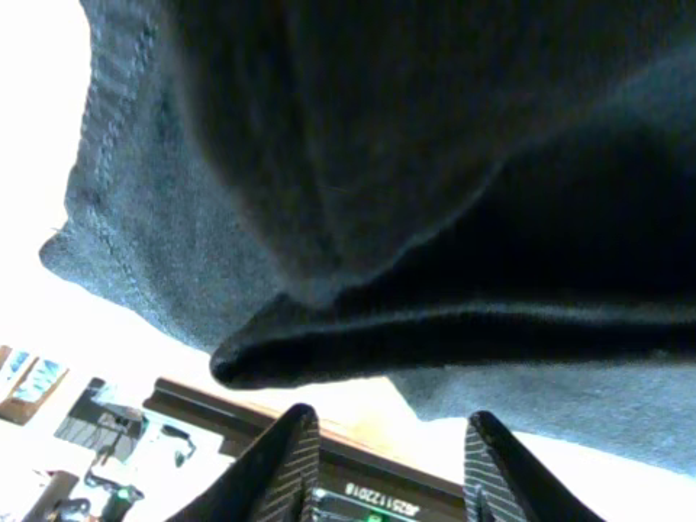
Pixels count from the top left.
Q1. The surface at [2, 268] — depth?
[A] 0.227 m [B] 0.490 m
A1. [A]

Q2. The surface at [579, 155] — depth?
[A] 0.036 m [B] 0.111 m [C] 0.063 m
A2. [C]

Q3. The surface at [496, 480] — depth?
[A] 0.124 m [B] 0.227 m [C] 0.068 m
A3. [C]

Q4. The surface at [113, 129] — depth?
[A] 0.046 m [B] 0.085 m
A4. [B]

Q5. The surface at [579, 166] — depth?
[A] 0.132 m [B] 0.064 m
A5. [B]

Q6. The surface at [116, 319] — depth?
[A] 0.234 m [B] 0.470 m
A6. [A]

